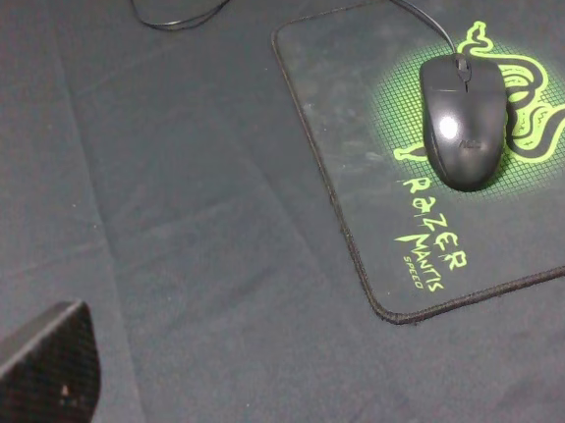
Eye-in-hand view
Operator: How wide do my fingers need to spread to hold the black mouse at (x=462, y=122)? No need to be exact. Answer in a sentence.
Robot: In reality, the black mouse at (x=462, y=122) is 5 centimetres wide.
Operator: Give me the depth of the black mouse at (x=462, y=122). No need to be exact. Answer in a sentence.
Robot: The depth at the black mouse at (x=462, y=122) is 39 centimetres.
